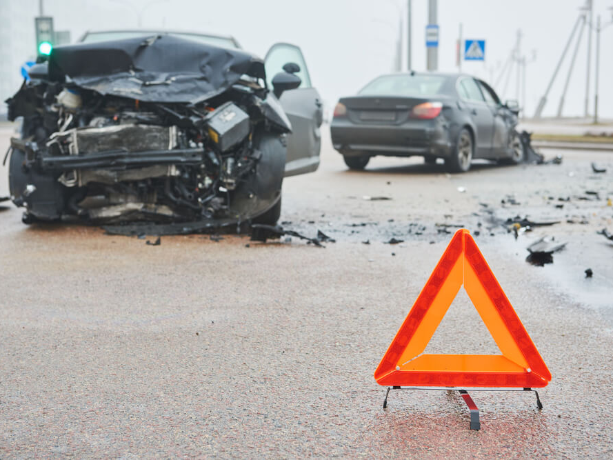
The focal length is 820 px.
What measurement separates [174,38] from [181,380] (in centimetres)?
454

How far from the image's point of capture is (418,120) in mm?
13199

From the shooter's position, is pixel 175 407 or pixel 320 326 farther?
pixel 320 326

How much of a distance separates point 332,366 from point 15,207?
21.3 feet

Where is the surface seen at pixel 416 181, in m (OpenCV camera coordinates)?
(1.70, -0.75, 12.68)

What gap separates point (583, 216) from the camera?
8.70m

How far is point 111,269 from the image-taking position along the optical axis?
19.3 feet

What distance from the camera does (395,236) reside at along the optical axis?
7447mm

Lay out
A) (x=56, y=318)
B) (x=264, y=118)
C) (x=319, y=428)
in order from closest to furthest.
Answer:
(x=319, y=428) → (x=56, y=318) → (x=264, y=118)

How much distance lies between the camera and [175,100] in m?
6.81

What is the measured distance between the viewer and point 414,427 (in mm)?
3028

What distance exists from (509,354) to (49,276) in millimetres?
3498

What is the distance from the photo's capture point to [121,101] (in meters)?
7.11

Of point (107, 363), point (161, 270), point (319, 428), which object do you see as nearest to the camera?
point (319, 428)

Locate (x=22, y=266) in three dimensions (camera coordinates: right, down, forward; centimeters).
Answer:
(-207, 27, 597)

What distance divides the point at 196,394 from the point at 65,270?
2810 mm

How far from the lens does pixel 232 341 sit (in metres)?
4.10

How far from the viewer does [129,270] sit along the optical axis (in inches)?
231

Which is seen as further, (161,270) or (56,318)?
(161,270)

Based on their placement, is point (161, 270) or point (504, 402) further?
point (161, 270)

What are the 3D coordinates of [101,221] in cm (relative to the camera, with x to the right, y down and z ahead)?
(-187, -8, 745)

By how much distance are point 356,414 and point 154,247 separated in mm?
3946

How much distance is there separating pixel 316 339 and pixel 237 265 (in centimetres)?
202
